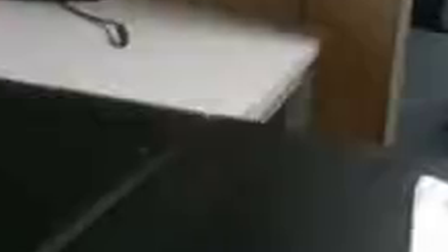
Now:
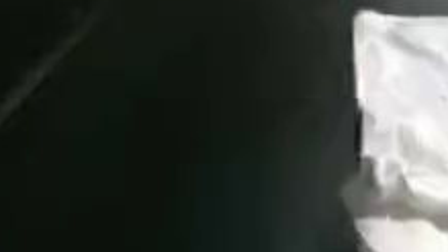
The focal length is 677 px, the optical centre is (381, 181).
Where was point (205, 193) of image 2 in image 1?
out of view
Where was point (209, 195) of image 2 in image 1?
out of view
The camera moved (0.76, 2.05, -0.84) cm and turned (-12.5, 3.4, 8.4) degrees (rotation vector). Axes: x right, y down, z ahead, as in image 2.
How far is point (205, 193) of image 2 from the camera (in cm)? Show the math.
In image 1: out of view, so can't triangulate
Depth by eye: about 32.5 cm
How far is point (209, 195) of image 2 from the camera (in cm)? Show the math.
In image 1: out of view, so can't triangulate
Depth by eye: about 32.3 cm
